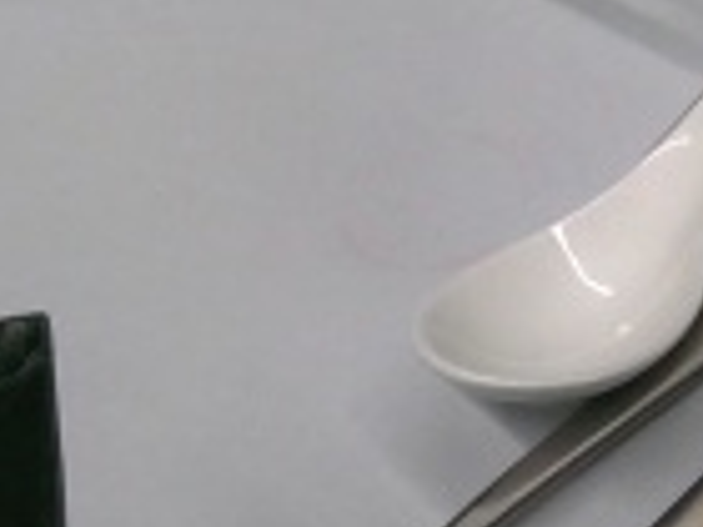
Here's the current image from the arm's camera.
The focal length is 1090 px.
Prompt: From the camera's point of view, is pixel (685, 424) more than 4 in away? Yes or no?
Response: yes

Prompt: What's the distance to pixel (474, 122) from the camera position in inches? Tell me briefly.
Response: Roughly 9.2 in from the viewpoint.

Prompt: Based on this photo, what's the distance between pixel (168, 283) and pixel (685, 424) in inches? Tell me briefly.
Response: Estimated: 4.1 in.

